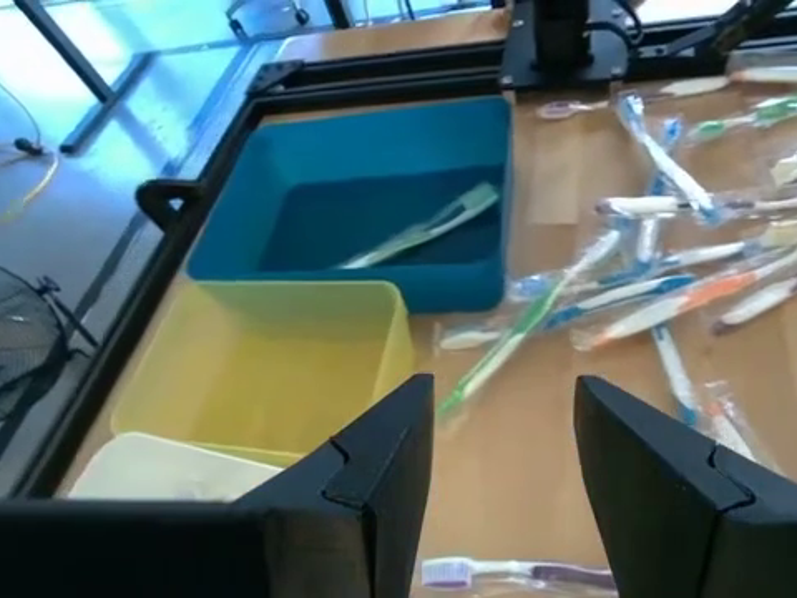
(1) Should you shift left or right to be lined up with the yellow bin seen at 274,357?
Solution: Left.
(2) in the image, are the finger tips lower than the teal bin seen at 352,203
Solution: Yes.
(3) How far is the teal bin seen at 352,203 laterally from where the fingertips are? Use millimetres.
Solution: 110mm left.
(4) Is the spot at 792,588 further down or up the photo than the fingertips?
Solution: Down.
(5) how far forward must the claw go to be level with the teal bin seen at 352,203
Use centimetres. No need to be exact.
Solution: About 43cm.
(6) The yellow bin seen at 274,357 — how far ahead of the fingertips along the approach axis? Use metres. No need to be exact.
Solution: About 0.30m.
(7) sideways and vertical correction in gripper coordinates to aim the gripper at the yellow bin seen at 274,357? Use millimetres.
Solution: 156mm left, then 134mm down.
